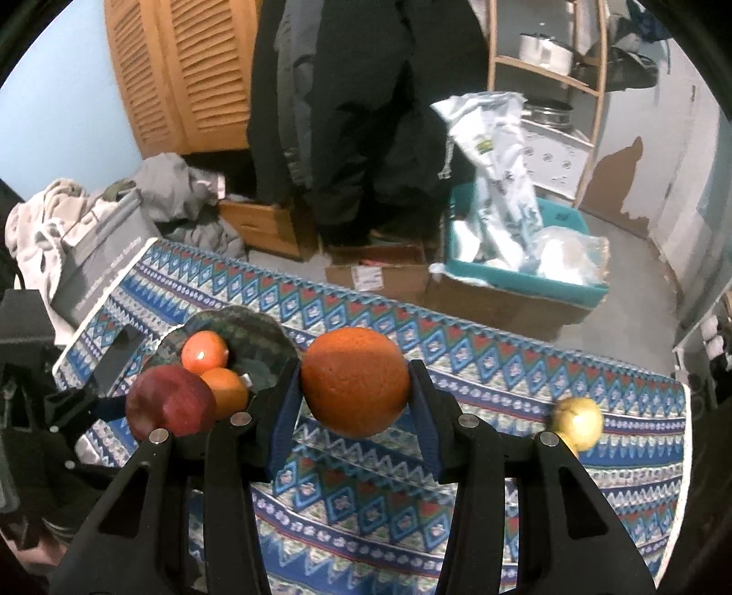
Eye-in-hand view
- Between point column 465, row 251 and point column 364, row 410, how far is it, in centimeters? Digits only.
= 48.5
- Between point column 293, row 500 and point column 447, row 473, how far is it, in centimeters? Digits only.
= 22.8
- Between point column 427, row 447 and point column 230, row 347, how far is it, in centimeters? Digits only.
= 35.2
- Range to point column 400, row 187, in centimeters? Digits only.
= 57.8
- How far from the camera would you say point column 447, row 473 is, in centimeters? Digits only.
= 5.9
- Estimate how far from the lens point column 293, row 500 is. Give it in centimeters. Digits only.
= 21.2
